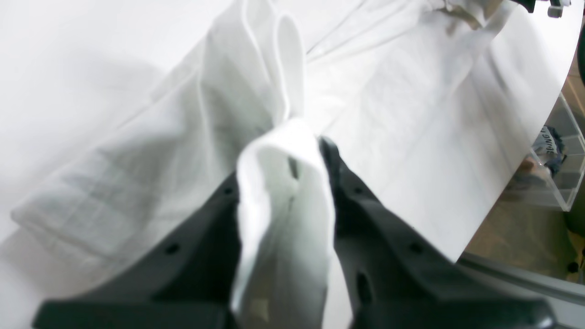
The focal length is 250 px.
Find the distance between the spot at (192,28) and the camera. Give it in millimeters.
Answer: 185 millimeters
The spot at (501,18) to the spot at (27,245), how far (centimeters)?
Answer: 51.4 centimeters
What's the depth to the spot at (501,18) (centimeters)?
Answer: 30.5 centimeters
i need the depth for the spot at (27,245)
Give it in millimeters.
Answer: 159 millimeters
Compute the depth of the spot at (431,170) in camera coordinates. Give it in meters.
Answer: 0.264 meters
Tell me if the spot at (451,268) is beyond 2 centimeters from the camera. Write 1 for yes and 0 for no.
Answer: 1
